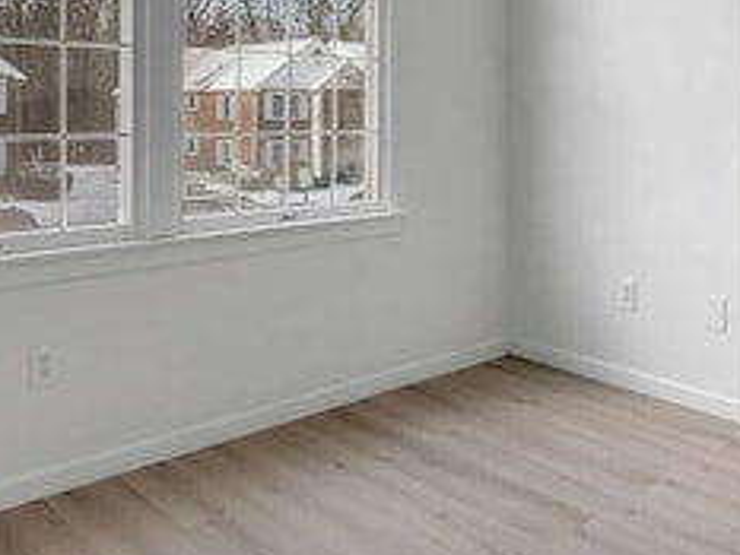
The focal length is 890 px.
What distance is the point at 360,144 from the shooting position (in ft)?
12.8

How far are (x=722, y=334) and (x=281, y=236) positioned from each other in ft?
5.92

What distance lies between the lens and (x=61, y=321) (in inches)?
121

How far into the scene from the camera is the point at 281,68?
355 centimetres

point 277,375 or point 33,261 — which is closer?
point 33,261

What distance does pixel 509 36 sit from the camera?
13.9 ft

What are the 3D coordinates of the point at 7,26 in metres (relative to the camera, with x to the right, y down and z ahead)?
(-1.15, -0.81, 2.88)

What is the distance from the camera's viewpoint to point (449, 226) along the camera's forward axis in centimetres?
417

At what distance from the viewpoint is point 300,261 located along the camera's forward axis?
144 inches

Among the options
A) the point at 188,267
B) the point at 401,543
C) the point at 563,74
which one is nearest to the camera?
the point at 401,543

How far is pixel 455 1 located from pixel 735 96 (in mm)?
1361

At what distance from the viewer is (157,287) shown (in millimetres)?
3278

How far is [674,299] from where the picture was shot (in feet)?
12.2

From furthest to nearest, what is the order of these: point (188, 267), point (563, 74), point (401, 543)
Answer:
point (563, 74) → point (188, 267) → point (401, 543)

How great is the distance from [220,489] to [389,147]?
156cm

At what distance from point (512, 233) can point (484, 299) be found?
1.17ft

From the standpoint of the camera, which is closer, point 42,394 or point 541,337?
point 42,394

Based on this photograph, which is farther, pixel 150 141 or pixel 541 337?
pixel 541 337

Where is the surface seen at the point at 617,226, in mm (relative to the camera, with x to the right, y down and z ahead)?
(1110, -235, 3904)

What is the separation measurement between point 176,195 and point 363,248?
3.00ft

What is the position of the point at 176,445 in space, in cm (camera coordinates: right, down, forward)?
(-67, 57, 340)

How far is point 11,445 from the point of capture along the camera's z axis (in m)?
3.05

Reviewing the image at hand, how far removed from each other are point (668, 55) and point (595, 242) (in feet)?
3.01
